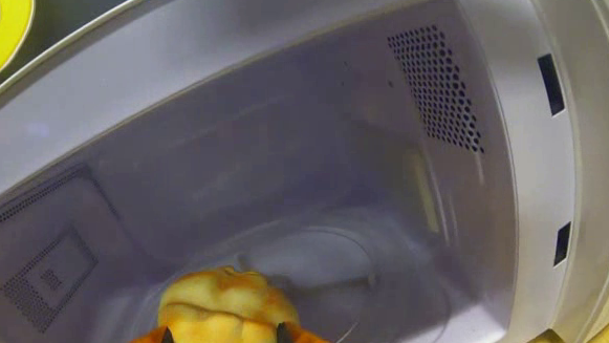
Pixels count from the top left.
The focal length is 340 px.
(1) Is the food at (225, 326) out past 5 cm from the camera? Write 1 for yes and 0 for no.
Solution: 1
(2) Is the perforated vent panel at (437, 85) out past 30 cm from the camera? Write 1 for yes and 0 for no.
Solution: 0
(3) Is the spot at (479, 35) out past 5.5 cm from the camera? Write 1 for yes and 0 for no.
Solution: 1
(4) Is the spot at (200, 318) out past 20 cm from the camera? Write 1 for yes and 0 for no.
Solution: 0
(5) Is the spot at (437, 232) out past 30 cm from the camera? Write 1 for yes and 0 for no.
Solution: 0
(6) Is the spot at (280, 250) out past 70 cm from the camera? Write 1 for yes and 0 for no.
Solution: 0
